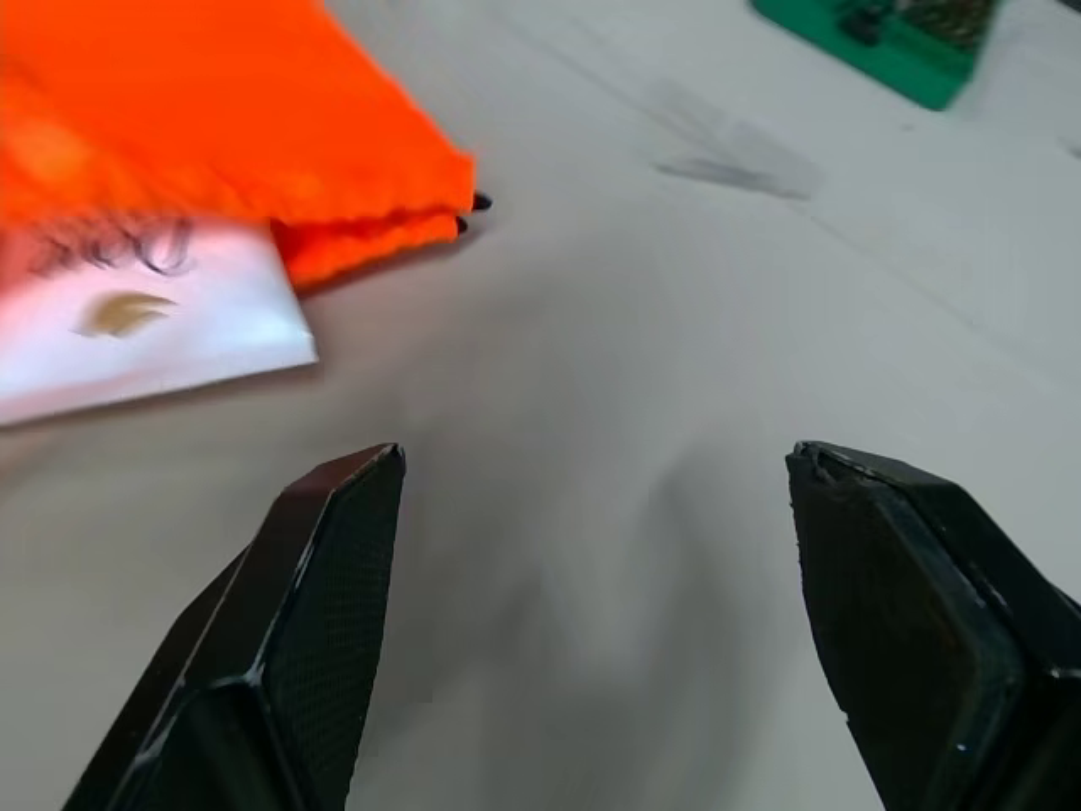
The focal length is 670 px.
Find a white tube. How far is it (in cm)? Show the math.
Pixel: (146, 330)
Edges: (127, 232), (159, 392)
Apparent size = sqrt((159 - 127)**2 + (392 - 232)**2) = 163 px
Actual size ~ 3.2 cm
Depth = focal length * actual size / apparent size = 670 * 3.2 / 163 = 13.2 cm
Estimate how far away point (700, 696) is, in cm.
11.4
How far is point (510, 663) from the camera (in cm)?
10.9
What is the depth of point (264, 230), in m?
0.14
